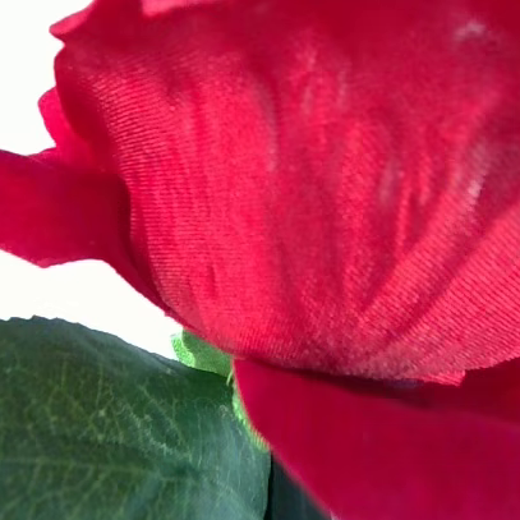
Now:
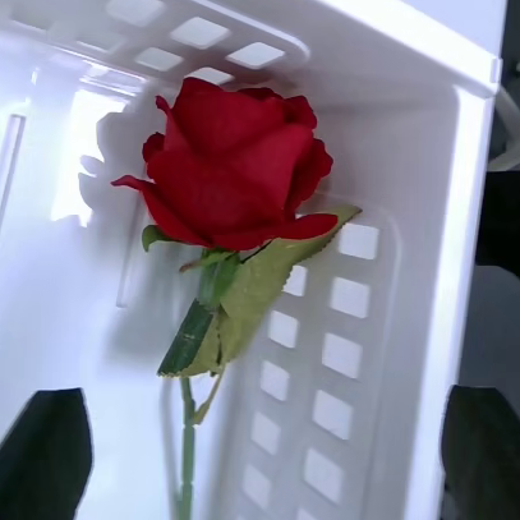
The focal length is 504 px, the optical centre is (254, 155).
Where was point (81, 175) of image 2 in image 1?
out of view
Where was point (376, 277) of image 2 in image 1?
out of view
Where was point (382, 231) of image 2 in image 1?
out of view
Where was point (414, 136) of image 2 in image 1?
out of view
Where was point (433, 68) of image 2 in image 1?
out of view
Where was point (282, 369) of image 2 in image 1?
out of view
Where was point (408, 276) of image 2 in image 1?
out of view
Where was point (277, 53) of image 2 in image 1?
out of view
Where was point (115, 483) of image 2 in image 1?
out of view
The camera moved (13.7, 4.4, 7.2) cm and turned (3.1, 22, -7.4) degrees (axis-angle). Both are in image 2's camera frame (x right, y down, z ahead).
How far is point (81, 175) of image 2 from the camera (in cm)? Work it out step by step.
Same point in image 1: out of view, so can't triangulate
Depth by eye ≈ 21.6 cm
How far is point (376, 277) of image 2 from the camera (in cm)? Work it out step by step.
Same point in image 1: out of view, so can't triangulate
Depth by eye ≈ 20.7 cm
